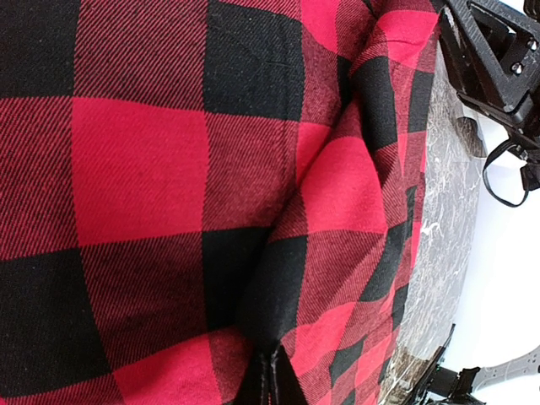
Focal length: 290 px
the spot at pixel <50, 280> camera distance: 6 cm
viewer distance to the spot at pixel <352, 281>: 11 cm
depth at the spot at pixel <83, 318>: 7 cm
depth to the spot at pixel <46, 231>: 6 cm
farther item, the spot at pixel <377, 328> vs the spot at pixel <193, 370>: the spot at pixel <377, 328>
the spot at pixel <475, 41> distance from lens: 11 cm
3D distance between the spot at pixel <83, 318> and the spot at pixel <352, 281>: 10 cm
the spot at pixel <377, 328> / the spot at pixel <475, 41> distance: 19 cm
